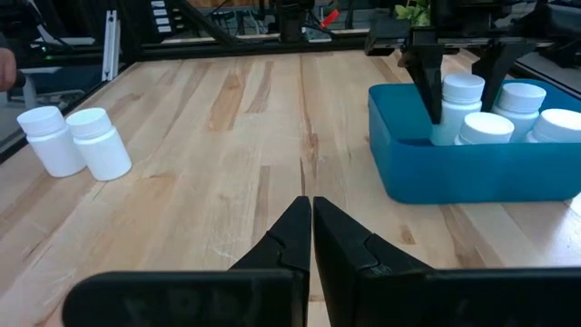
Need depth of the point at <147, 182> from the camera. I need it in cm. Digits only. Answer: 32
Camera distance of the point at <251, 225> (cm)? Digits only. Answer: 26
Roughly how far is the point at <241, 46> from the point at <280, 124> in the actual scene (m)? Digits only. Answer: 0.35
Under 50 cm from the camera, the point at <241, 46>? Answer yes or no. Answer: No
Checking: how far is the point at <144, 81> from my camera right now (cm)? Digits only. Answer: 57
